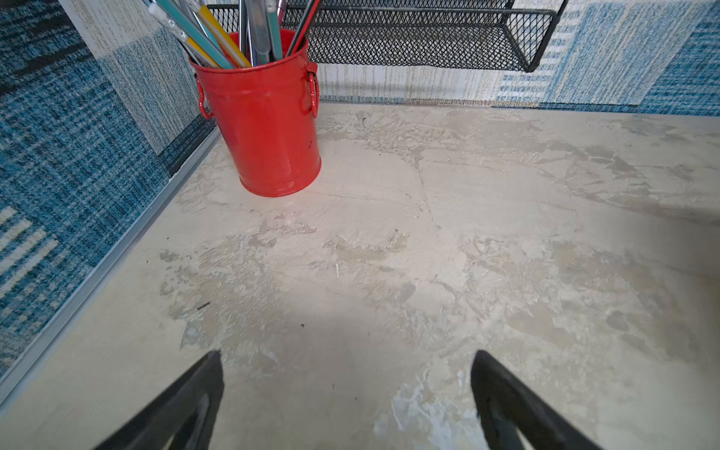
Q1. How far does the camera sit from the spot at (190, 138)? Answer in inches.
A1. The depth is 14.3 inches.

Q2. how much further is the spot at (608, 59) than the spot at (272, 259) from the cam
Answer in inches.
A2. 4.9 inches behind.

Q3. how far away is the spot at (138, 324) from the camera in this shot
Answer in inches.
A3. About 7.1 inches from the camera.

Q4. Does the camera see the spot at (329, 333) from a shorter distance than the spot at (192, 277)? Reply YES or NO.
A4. YES

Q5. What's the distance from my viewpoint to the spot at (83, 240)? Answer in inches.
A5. It's roughly 10.2 inches from the lens.

